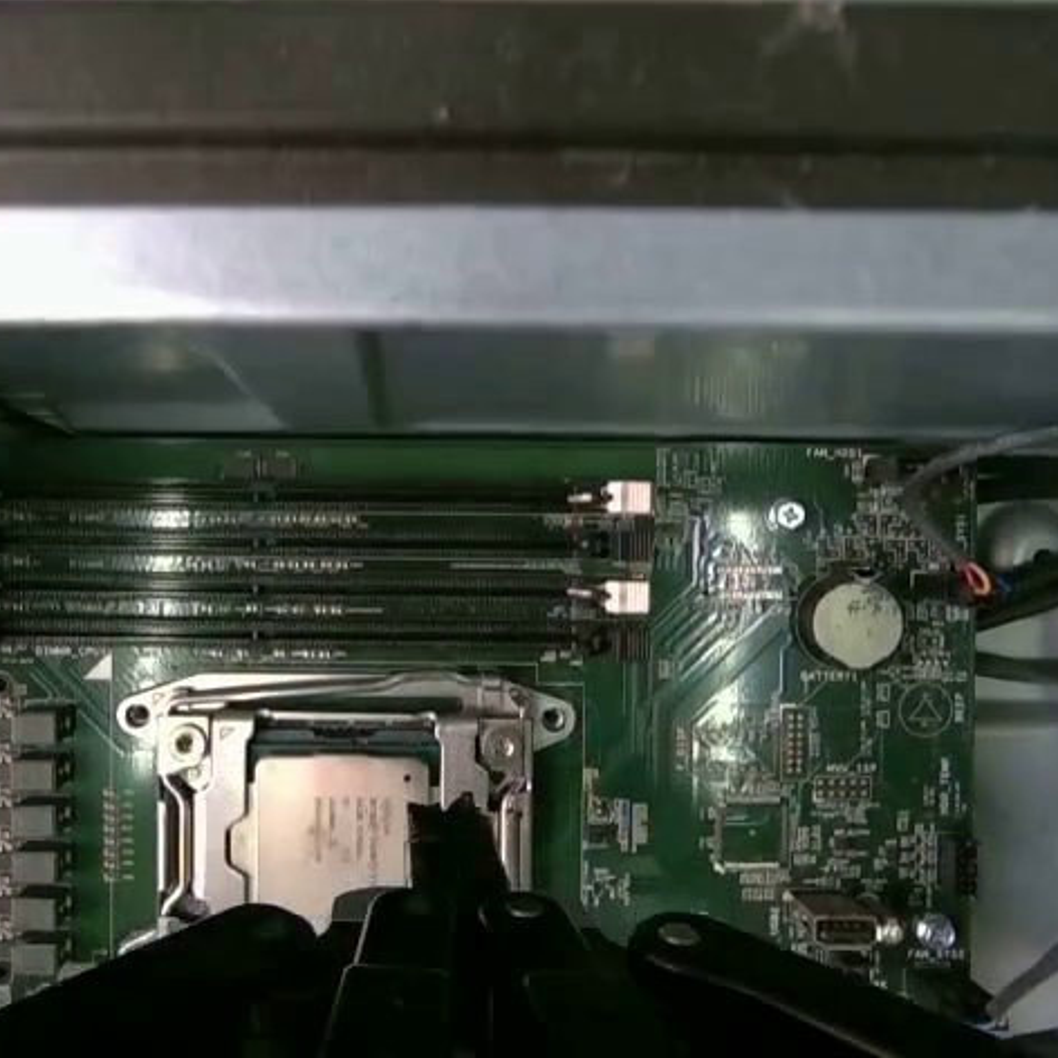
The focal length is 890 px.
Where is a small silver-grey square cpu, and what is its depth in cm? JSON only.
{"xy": [339, 830], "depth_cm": 19.3}
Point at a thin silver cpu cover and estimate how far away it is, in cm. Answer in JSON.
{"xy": [339, 707], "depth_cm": 19.9}
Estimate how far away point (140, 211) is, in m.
0.051
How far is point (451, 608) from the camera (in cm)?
19.9
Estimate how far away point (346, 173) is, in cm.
5.1
